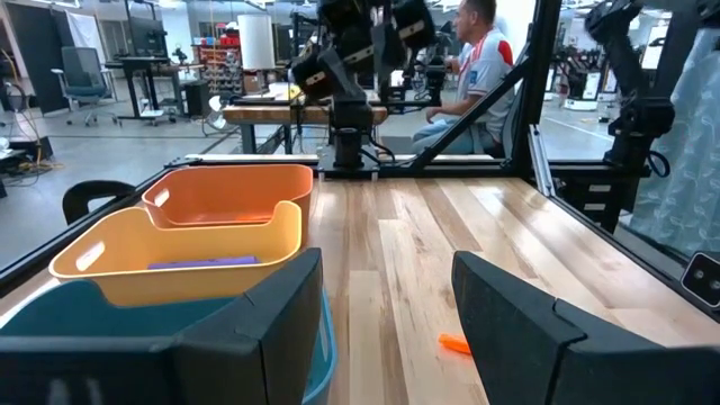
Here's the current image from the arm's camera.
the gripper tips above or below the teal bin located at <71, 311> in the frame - above
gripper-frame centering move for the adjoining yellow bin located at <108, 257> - 26 centimeters left / 12 centimeters down
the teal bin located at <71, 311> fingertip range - 30 centimeters
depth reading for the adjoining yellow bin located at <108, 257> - 36 centimeters
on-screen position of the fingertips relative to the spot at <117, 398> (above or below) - above
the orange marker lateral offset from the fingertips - 7 centimeters right
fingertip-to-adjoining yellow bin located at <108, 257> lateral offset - 26 centimeters left
